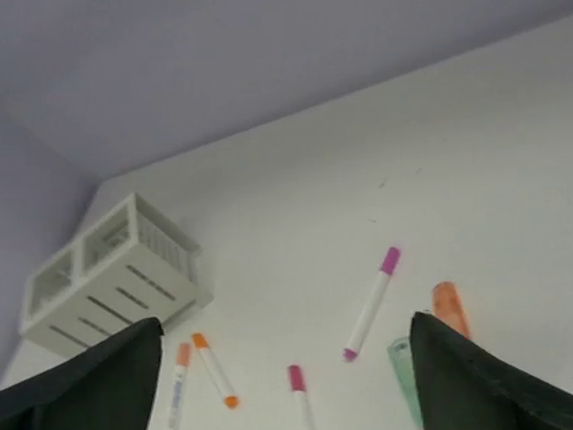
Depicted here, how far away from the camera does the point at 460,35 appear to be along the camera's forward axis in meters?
0.689

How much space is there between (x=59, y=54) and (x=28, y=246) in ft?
1.094

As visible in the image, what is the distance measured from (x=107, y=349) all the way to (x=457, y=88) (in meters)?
0.610

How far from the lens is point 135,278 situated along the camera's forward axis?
0.614 m

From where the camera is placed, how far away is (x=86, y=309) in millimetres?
624

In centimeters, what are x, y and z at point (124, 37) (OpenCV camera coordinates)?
(-23.8, -26.1, 81.4)

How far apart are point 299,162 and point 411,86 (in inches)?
6.90

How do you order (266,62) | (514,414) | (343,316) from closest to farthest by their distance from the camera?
1. (514,414)
2. (343,316)
3. (266,62)

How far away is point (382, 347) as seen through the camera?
1.554ft

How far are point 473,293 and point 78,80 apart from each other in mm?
736

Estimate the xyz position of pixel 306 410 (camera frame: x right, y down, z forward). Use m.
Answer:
(0.019, 0.179, 0.475)

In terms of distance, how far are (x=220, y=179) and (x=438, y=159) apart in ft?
1.180

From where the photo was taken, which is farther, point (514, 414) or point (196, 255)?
point (196, 255)

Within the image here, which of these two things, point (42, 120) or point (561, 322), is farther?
point (42, 120)

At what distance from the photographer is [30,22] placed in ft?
2.721

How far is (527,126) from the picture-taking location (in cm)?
54.3

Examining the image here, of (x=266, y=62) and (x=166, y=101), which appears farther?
(x=166, y=101)

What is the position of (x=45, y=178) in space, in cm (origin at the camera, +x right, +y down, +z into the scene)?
(-44.8, -6.6, 100.9)

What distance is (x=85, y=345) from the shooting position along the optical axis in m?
0.655

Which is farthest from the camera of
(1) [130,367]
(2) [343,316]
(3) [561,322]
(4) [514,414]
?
(2) [343,316]

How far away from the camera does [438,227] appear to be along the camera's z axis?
52.4 centimetres

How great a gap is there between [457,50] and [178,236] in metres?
0.439

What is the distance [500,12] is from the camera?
653 millimetres
